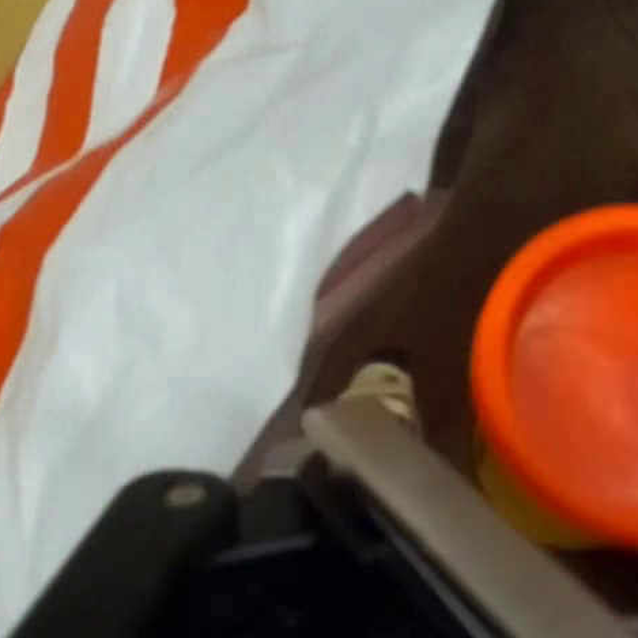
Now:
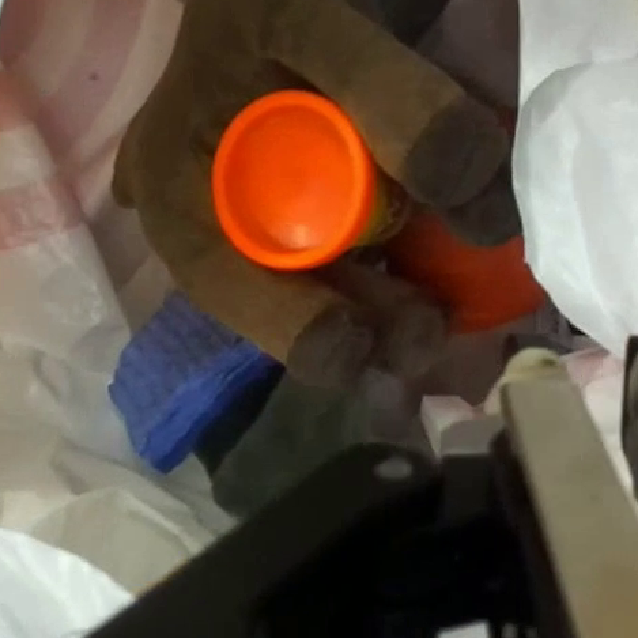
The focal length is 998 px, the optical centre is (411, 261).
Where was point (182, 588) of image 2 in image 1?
on the gripper
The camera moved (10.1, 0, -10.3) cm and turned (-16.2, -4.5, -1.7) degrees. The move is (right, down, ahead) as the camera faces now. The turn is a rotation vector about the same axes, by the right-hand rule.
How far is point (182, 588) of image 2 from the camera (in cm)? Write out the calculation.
Match in image 1: it moves with the camera, so can't triangulate
Depth by eye: about 9.4 cm
